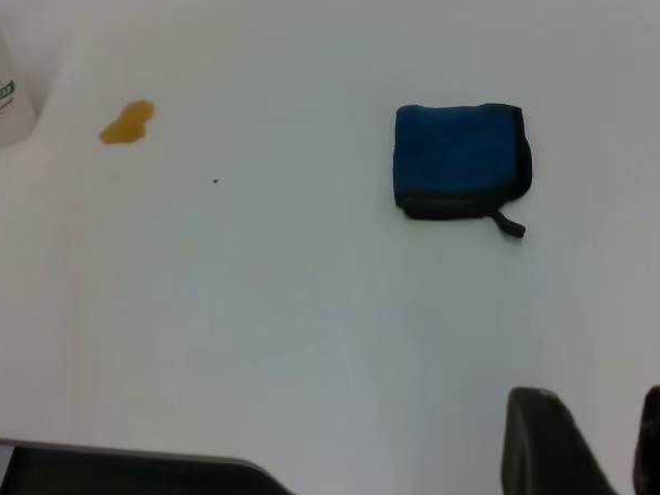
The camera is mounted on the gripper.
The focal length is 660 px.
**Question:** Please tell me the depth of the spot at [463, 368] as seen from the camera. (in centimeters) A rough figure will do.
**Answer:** The spot at [463, 368] sits about 49 cm away.

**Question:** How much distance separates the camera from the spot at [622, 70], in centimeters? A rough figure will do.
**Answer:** It's 64 cm away.

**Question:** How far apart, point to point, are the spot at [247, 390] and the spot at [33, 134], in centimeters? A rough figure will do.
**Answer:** I get 34 cm.

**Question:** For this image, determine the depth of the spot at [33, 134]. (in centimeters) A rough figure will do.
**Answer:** 64 cm.

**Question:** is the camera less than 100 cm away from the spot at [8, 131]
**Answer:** Yes.

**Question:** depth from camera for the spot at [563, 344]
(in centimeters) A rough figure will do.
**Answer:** The spot at [563, 344] sits about 50 cm away.

